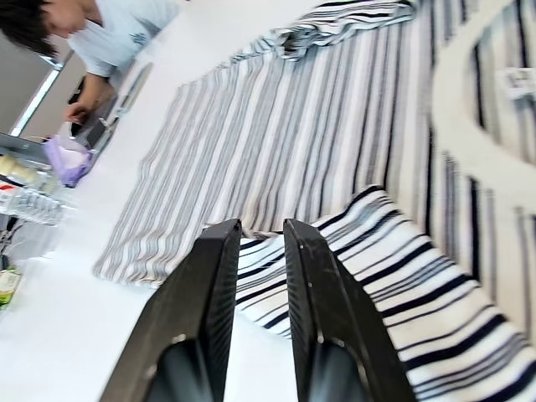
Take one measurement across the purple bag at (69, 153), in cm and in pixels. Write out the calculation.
Actual size ≈ 9.2 cm
Edges: (54, 169), (80, 144)
Apparent size = sqrt((80 - 54)^2 + (169 - 144)^2) = 36 px
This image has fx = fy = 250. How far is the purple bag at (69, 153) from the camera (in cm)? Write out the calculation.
Depth = focal length * actual size / apparent size = 250 * 9.2 / 36 = 63.9 cm
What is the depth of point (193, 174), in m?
0.294
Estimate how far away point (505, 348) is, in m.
0.085
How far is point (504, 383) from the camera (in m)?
0.080
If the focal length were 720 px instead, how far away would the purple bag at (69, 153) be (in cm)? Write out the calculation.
Depth = focal length * actual size / apparent size = 720 * 9.2 / 36 = 184.0 cm
